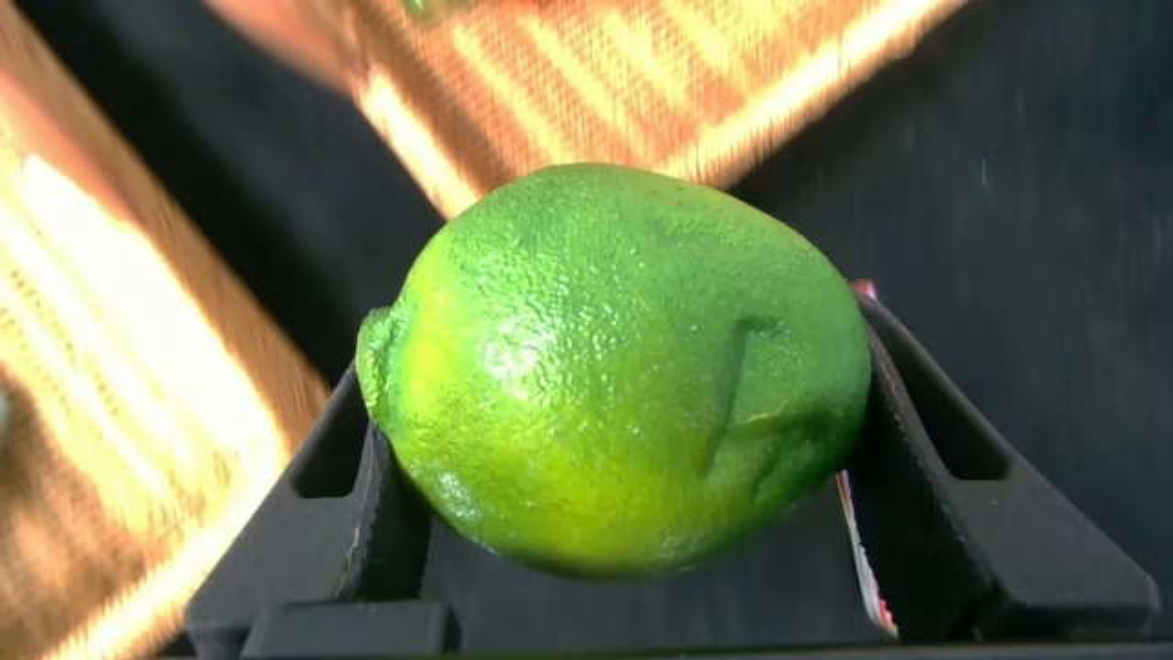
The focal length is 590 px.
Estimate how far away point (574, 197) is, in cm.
8.1
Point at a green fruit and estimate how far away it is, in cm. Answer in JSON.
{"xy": [616, 367], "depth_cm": 6.8}
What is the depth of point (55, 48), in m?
0.24
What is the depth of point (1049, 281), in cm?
26.8
